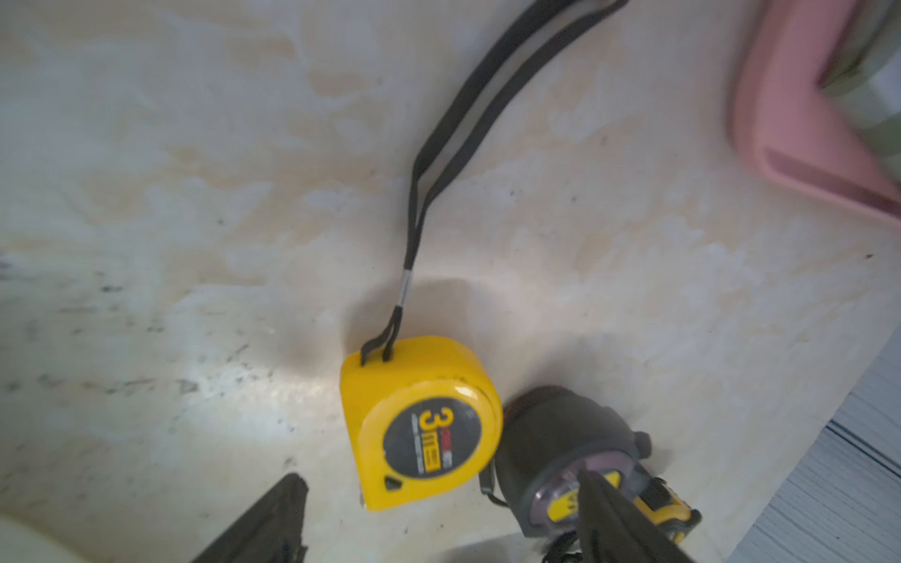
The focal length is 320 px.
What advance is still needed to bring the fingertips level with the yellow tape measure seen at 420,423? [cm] about 1.3 cm
